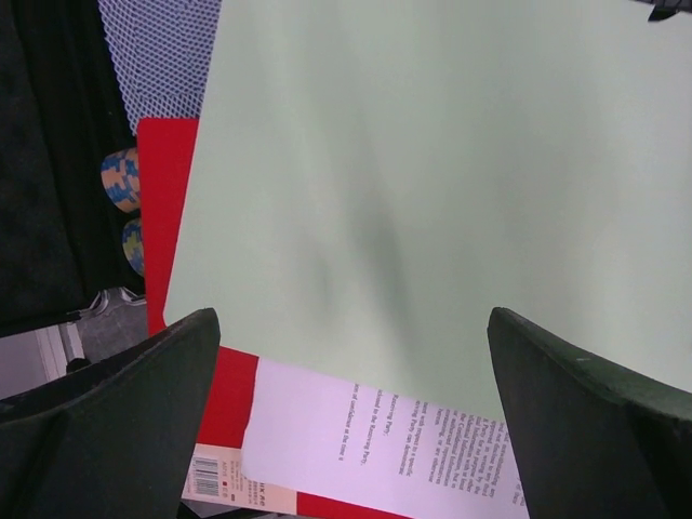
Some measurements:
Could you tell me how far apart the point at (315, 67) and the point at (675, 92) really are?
Around 17.5 cm, point to point.

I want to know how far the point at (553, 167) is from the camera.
It's 22.9 cm away.

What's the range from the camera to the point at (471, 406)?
It's 25.3 cm away.

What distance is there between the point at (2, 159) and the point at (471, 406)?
They're about 30.8 cm apart.

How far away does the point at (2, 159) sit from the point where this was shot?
28.1 cm.

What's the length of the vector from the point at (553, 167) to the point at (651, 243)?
About 6.3 cm, straight-line.

